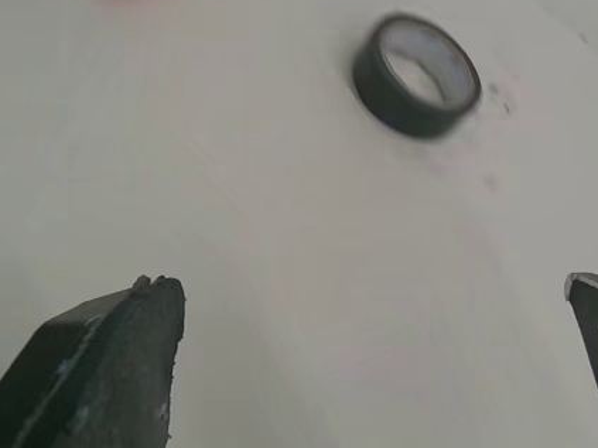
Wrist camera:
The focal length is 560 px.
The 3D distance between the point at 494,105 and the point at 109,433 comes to 21.1cm.
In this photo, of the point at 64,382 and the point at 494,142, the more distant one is the point at 494,142.
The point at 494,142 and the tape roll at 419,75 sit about 4.1cm from each other.
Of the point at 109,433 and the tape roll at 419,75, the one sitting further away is the tape roll at 419,75.
